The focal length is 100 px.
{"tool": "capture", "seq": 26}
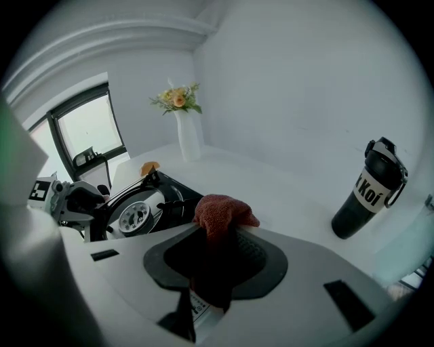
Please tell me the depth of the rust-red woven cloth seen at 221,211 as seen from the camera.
99 mm
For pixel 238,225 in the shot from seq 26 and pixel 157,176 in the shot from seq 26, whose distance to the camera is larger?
Pixel 157,176 in the shot from seq 26
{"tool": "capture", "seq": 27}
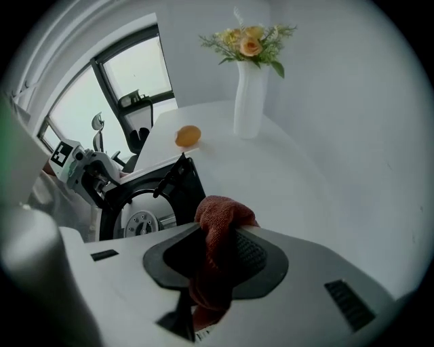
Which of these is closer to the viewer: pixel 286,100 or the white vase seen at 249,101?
The white vase seen at 249,101
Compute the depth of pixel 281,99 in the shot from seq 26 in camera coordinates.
540 mm
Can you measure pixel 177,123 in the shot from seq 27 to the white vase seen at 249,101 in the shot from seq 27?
363 mm
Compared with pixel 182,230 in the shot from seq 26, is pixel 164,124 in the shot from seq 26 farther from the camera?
Yes
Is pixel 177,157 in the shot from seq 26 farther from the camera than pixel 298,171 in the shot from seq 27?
Yes
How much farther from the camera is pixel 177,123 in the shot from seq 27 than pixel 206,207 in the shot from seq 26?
361 mm
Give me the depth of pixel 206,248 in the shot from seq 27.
88 mm
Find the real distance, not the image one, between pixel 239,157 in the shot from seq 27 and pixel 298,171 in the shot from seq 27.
179 mm
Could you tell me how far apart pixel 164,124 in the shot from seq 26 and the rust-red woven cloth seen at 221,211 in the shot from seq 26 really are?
1320 mm
